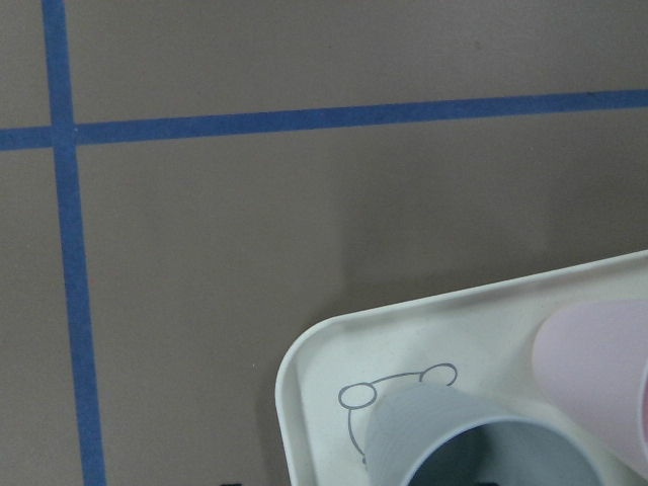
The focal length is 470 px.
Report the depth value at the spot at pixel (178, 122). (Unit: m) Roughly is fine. The distance between the lens and the spot at pixel (178, 122) is 0.22 m.
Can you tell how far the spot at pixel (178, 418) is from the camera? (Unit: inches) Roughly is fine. The depth of the spot at pixel (178, 418) is 9 in.
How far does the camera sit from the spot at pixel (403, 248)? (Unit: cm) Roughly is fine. The spot at pixel (403, 248) appears at a camera distance of 23 cm.
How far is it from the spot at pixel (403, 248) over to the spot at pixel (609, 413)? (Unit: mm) Taking depth into account, the spot at pixel (403, 248) and the spot at pixel (609, 413) are 108 mm apart.
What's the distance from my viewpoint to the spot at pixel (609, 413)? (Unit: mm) Along the camera's viewing axis, the spot at pixel (609, 413) is 170 mm out.
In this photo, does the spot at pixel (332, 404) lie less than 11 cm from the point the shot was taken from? no
